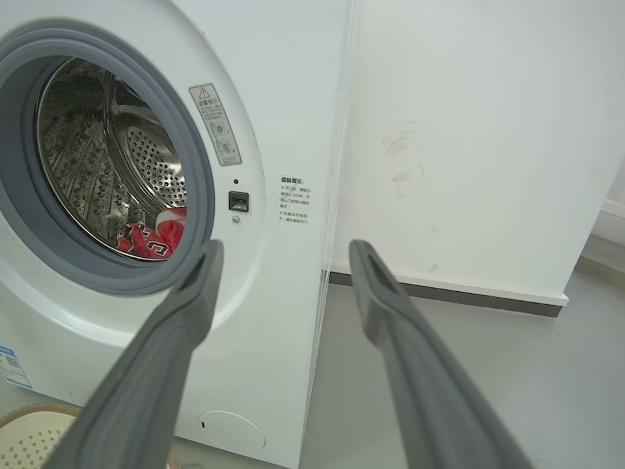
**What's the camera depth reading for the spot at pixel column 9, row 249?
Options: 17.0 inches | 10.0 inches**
17.0 inches

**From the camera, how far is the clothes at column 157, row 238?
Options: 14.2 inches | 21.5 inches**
21.5 inches

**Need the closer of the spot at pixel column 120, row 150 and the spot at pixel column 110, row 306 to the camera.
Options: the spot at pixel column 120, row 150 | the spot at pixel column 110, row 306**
the spot at pixel column 110, row 306

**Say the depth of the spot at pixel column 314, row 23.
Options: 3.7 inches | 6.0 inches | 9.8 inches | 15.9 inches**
9.8 inches

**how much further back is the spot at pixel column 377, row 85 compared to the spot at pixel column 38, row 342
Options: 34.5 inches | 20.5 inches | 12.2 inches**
12.2 inches

